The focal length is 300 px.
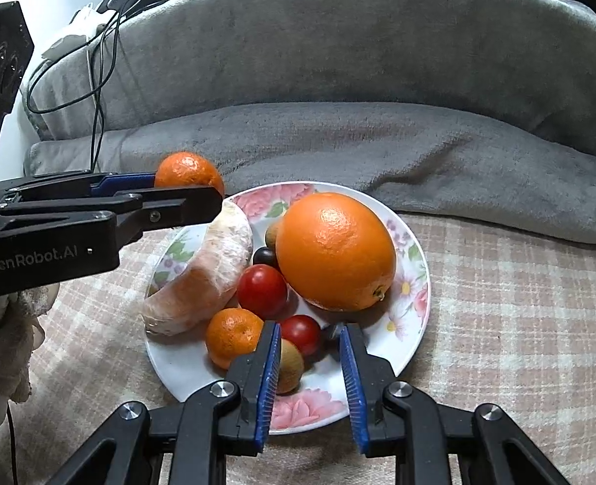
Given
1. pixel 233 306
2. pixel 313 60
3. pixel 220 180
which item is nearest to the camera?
pixel 220 180

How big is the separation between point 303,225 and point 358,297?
0.155ft

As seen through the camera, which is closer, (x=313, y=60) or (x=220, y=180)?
(x=220, y=180)

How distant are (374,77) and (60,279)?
24.9 centimetres

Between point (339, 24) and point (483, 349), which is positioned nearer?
point (483, 349)

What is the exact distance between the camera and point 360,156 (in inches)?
9.36

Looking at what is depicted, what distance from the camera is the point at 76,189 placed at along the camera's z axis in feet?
0.446

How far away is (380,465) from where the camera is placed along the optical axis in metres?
0.124

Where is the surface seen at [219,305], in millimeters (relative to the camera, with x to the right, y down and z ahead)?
(-49, 39, 181)

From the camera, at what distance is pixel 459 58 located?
0.181 metres

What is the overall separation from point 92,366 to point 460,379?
26.4 cm

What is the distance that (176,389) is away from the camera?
138 millimetres

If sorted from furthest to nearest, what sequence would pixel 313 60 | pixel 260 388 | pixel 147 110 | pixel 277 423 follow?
1. pixel 147 110
2. pixel 313 60
3. pixel 277 423
4. pixel 260 388

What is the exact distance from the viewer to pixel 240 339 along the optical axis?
152 millimetres

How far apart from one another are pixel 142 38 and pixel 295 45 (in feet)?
0.541

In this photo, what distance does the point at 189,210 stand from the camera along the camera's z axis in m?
0.136

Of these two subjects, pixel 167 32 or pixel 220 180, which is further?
pixel 167 32

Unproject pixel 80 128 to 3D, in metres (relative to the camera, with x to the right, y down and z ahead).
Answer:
(-0.331, -0.176, 0.351)

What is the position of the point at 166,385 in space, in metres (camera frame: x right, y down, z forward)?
(-0.071, 0.075, 0.139)

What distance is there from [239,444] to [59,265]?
7.3cm

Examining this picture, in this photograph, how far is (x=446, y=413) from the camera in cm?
6.3

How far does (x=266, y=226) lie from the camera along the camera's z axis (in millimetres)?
232

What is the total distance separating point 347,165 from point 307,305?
0.120 metres
